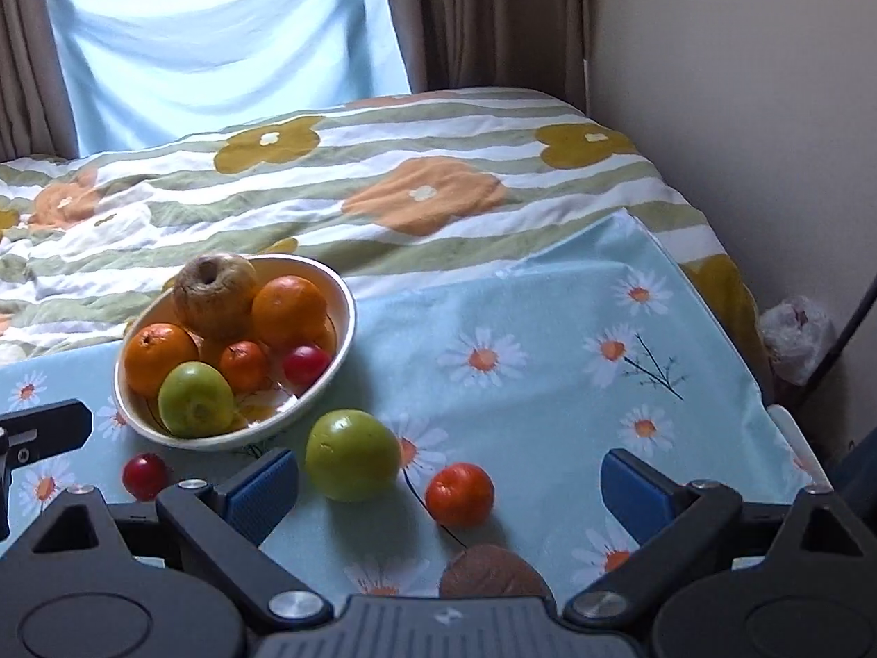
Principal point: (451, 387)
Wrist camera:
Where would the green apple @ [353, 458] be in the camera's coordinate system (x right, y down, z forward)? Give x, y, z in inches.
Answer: (-2.0, 2.7, 10.9)
